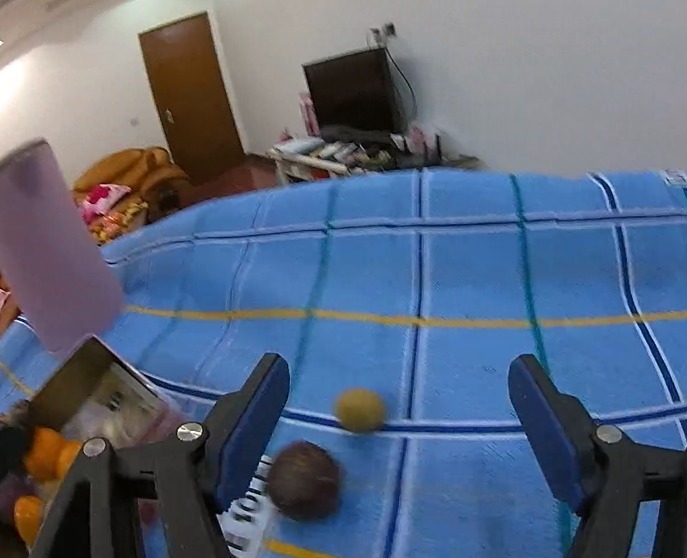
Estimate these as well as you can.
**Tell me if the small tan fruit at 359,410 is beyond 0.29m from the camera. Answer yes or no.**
No

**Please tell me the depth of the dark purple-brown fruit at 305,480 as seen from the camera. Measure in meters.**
About 0.14m

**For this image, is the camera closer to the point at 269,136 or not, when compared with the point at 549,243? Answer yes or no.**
No

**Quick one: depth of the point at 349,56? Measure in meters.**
About 1.57m

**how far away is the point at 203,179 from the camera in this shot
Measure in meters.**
About 4.03m

